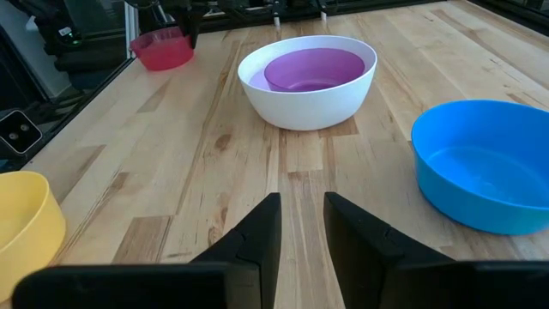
tool-frame planar end effector move to the yellow bowl at pixel (21, 204)	Left 253 mm; down 80 mm.
the small round purple plastic bowl at pixel (315, 69) lateral offset from the jaws	Right 44 mm.
gap fingertips the blue bowl at pixel (481, 140)	234 mm.
the white plastic bowl at pixel (307, 111) offset left or right of the fingertips	Right 22 mm.
